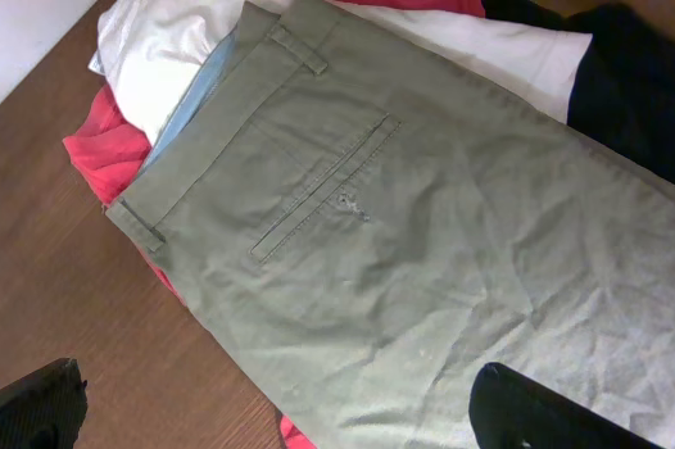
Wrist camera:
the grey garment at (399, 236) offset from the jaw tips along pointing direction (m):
0.169
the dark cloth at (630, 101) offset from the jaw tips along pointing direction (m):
0.210
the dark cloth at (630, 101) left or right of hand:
right
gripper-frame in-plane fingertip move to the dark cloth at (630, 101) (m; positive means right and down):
(0.230, -0.035)
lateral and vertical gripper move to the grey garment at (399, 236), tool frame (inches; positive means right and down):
(3.0, 1.7)
